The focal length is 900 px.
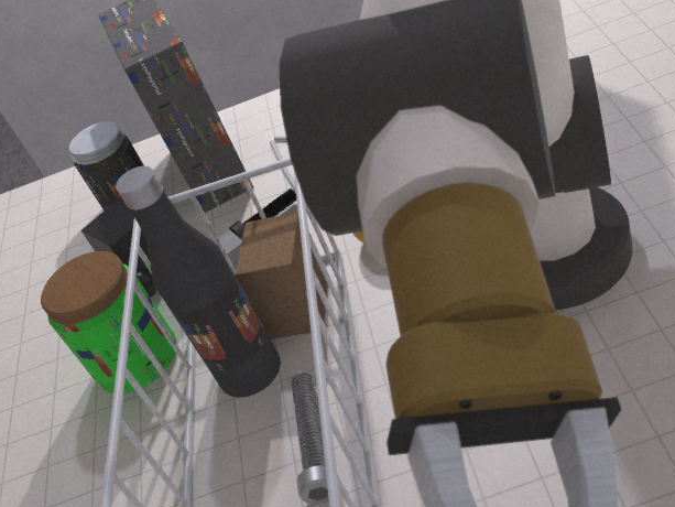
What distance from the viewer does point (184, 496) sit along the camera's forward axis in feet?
2.396

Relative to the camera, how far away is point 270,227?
2.668 feet

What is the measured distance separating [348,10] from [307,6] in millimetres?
64

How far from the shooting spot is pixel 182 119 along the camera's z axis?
941 mm

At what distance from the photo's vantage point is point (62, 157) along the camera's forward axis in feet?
4.737

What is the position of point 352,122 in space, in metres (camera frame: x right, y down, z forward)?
(0.007, -0.058, 0.395)

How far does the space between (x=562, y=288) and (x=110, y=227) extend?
47.8 centimetres

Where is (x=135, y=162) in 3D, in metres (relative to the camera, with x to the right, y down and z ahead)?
(-0.231, -0.104, 1.031)

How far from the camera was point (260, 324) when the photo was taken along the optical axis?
30.82 inches

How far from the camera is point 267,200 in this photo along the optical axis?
997 mm

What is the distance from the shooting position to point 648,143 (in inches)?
34.15

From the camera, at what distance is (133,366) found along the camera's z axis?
821mm

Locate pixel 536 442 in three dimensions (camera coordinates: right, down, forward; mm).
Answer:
(150, 142, 672)

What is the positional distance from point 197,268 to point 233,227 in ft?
0.775

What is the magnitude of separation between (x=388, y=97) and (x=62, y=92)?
3.584ft

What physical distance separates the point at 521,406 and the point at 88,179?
0.781 metres

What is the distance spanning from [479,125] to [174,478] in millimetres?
489

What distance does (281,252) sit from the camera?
78.3cm
